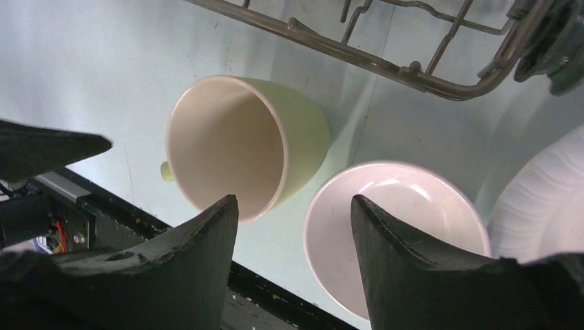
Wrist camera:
Question: Is the plate at 422,199 located left or right of the gripper in the camera view?
A. left
B. right
Answer: B.

Question: Which direction should the gripper move sideways to line up with the dish rack at 542,30?
A. right
B. left
Answer: A.

Question: Tell me: is the plate at 422,199 closer to or farther from the camera than the dish rack at 542,30?
A. farther
B. closer
Answer: A.

Question: On the screen, to get to the dish rack at 542,30, which vertical direction does the plate at 422,199 need to take?
A. down
B. up
Answer: B.

